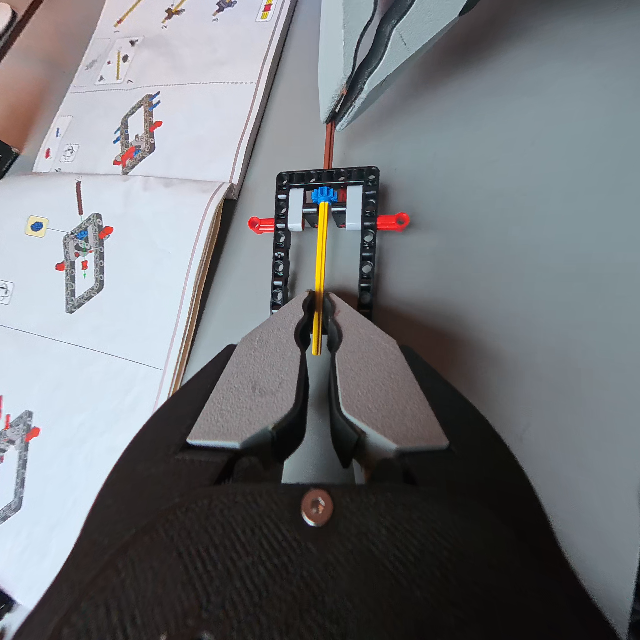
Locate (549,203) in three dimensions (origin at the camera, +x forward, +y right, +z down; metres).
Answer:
(0.144, 0.124, -0.063)

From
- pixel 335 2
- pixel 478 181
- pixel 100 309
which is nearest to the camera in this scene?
pixel 335 2

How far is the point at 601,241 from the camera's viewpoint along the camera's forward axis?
135 mm

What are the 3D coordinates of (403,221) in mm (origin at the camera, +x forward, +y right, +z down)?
(137, 42, -50)

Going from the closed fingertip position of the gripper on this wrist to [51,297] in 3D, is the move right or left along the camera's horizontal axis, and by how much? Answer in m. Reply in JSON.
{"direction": "left", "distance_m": 0.187}

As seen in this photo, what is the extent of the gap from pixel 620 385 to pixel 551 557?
0.393 feet

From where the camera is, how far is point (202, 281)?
0.167m

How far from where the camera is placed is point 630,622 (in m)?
0.103

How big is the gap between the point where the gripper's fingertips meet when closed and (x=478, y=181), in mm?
112

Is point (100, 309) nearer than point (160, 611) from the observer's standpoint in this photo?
No

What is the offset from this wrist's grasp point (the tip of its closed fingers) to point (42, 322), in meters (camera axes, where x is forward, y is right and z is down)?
(0.033, -0.191, 0.017)

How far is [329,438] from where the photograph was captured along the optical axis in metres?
0.138

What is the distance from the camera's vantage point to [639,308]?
126 millimetres

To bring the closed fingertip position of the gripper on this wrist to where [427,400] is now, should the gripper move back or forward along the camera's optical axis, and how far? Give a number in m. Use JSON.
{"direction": "back", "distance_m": 0.077}

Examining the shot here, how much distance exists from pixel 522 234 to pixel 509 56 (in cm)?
12.4

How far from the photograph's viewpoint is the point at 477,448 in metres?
0.064

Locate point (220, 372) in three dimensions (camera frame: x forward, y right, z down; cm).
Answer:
(8.4, -3.1, 1.7)

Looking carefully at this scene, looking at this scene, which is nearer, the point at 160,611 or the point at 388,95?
the point at 160,611

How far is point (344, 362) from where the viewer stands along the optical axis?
0.288ft

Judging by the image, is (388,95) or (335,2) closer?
(335,2)

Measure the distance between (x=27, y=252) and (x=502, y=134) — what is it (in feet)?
1.070

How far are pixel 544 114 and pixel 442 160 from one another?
0.202ft

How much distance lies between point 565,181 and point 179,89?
0.274m

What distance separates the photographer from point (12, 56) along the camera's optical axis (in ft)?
0.917

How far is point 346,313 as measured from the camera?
112mm

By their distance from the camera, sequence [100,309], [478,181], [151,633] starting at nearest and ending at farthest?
[151,633] < [478,181] < [100,309]

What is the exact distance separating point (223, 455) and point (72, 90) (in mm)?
354
